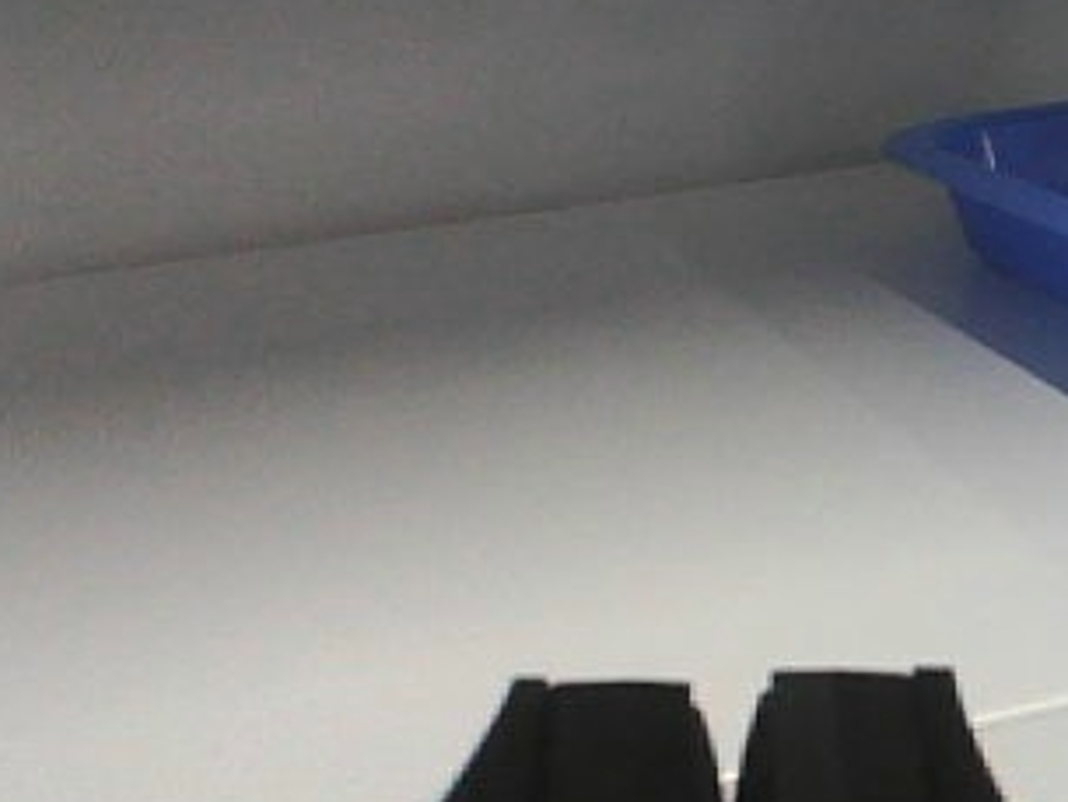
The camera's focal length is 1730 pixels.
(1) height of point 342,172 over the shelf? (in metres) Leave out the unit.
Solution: 0.017
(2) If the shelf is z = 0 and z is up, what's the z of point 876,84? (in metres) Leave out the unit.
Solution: 0.022
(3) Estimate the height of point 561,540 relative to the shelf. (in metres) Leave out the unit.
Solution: 0.000
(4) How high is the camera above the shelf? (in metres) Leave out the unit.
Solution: 0.119
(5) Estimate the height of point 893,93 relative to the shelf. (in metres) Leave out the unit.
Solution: 0.018
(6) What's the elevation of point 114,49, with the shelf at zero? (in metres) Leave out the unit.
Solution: 0.063
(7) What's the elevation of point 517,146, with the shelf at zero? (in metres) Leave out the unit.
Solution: 0.018
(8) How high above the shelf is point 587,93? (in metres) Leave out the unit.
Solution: 0.032
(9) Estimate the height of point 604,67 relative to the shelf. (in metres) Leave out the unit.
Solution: 0.040
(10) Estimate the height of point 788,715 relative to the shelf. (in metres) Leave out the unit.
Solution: 0.064
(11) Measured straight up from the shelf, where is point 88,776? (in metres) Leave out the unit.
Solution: 0.000
